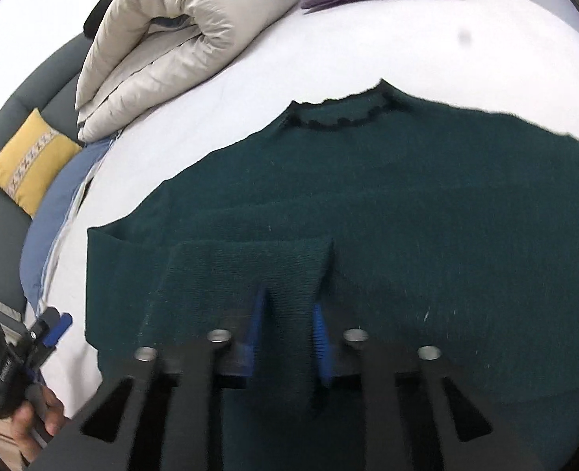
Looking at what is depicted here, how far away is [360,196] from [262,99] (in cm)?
21.0

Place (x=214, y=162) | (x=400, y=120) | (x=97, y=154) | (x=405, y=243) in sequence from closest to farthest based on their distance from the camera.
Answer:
(x=405, y=243), (x=400, y=120), (x=214, y=162), (x=97, y=154)

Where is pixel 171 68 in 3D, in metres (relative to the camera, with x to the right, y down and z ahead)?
(-0.274, -0.387, 0.420)

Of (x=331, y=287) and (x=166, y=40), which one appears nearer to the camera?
(x=331, y=287)

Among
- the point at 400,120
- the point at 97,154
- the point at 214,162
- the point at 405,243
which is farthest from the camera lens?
the point at 97,154

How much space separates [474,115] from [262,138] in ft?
0.555

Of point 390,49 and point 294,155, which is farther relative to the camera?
point 390,49

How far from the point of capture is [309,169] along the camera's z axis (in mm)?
152

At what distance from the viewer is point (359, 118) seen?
159 mm

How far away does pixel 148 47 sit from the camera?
16.49 inches

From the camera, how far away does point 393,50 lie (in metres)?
0.206

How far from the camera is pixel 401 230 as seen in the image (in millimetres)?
109

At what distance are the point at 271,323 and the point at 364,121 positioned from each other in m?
0.145

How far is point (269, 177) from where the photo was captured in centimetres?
16.5

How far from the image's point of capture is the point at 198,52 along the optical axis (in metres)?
0.384

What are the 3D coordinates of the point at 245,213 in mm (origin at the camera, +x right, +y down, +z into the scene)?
(-28, -14, 156)

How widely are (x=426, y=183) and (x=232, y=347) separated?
11.8cm

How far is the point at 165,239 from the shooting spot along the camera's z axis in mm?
193

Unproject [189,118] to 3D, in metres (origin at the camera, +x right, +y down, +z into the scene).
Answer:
(-0.165, -0.192, 0.345)

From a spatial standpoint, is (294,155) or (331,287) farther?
(294,155)

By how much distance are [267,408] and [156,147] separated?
1.374 feet

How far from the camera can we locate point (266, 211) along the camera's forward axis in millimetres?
149

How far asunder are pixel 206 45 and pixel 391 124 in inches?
18.12
